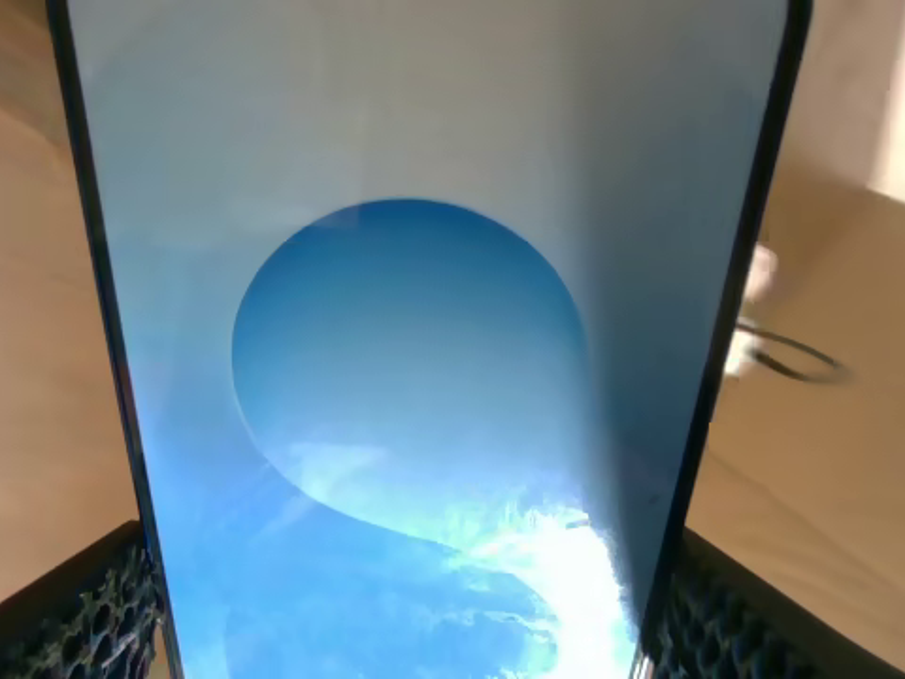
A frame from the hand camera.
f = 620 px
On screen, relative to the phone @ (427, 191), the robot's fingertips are lower.
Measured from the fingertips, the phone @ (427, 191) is 5.7 cm away.
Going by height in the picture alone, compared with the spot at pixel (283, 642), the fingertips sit higher.
